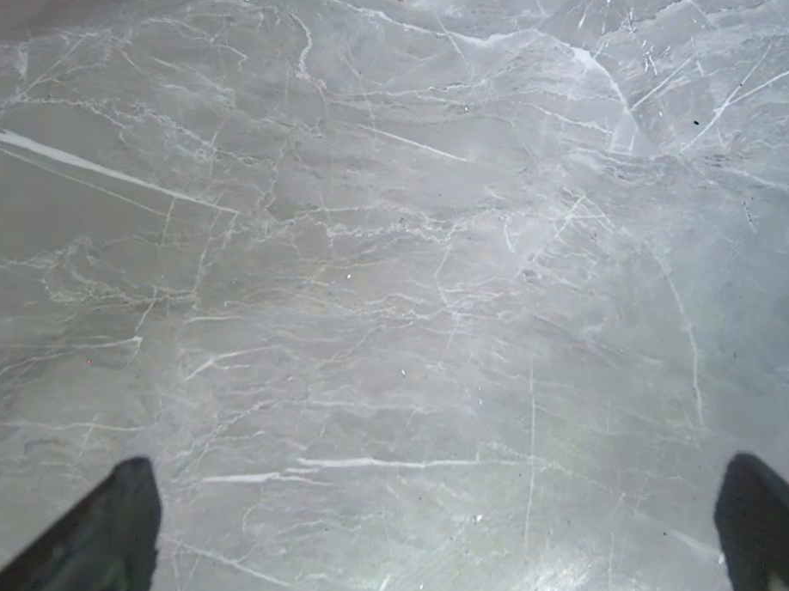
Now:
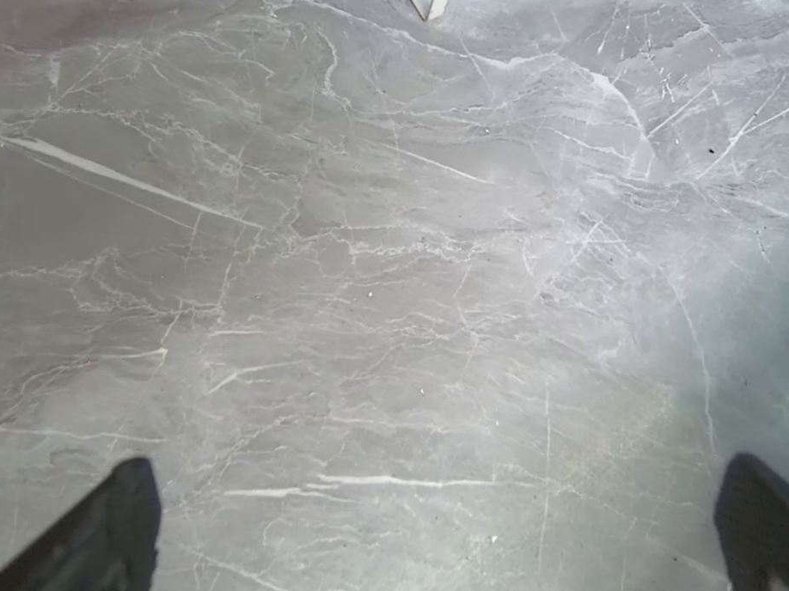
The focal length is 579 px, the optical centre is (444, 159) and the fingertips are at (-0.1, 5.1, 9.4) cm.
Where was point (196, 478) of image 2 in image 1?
[173, 465]
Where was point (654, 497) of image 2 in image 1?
[642, 472]
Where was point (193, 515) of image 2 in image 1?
[171, 503]
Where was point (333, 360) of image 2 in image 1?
[311, 343]
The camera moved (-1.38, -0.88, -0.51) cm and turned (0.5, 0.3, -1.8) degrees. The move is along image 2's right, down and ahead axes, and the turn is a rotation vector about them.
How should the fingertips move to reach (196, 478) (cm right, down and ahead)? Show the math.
Match in image 1: (173, 465)
Lens distortion: small
Without the rotation = (173, 465) rotated by (-0.5, -0.3, 1.8) degrees = (158, 463)
Parallax in x = 158 - 196 = -38 px
Pixels from centre = 158 - 444 = -286 px
Depth = (focal length · move right - pixels from centre · move ahead) / parallax = (579 · (-1.38) - (-286) · (-0.51)) / (-38) = (-799.02 - 145.86) / (-38) = -944.88 / (-38) = 24.9 cm
Right of the camera ≈ -10.6 cm
Down from the camera ≈ 12.8 cm
From the fingertips = (right, down, depth) - fingertips = (-10.6, 12.8, 24.9) - (-0.1, 5.1, 9.4) = (-10.5, 7.7, 15.5) cm
Between the fingers? no
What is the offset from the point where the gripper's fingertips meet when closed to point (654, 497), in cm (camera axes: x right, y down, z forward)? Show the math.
Match in image 1: (642, 472)
Lens distortion: small
Without the rotation = (642, 472) rotated by (-0.5, -0.3, 1.8) degrees = (630, 484)
Parallax in x = 630 - 654 = -24 px
Pixels from centre = 630 - 444 = 186 px
Depth = (focal length · move right - pixels from centre · move ahead) / parallax = (579 · (-1.38) - 186 · (-0.51)) / (-24) = (-799.02 - (-94.86)) / (-24) = -704.16 / (-24) = 29.3 cm
Right of the camera ≈ 10.7 cm
Down from the camera ≈ 16.1 cm
From the fingertips = (right, down, depth) - fingertips = (10.7, 16.1, 29.3) - (-0.1, 5.1, 9.4) = (10.8, 11.0, 19.9) cm
Between the fingers? no
